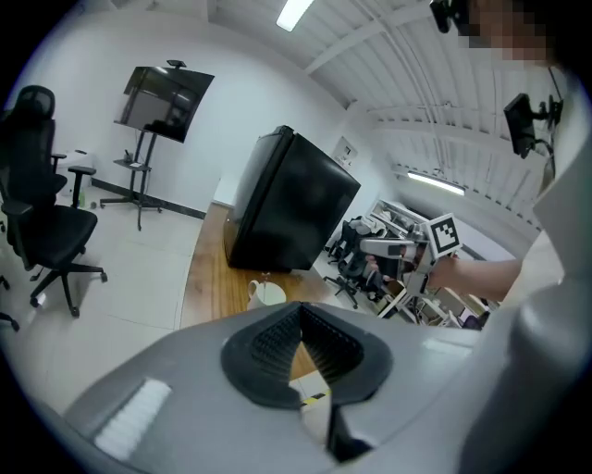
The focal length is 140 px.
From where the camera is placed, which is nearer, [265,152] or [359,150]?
[265,152]

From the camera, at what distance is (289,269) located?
0.621m

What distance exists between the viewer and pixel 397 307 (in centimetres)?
212.5

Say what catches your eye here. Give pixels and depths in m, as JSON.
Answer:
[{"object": "container", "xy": [266, 293], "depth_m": 0.331}]

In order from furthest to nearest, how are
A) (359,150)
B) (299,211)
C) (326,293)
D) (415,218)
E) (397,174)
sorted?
(397,174) → (415,218) → (359,150) → (326,293) → (299,211)

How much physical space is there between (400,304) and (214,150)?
3.971 metres

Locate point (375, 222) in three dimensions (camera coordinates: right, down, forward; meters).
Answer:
(0.913, -0.158, 1.540)

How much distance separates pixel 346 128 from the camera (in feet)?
6.345

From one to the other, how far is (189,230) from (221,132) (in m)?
1.329

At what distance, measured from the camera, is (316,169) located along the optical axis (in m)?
0.413

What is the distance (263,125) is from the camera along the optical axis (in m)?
1.578

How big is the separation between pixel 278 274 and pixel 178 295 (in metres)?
0.932

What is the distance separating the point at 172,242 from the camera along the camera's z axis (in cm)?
120.8

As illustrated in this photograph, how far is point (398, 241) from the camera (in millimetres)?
226

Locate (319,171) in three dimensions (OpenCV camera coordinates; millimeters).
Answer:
(68, -205, 421)

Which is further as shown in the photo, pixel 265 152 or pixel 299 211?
pixel 299 211

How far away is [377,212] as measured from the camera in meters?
3.366

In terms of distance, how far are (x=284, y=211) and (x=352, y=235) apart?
192.7 centimetres
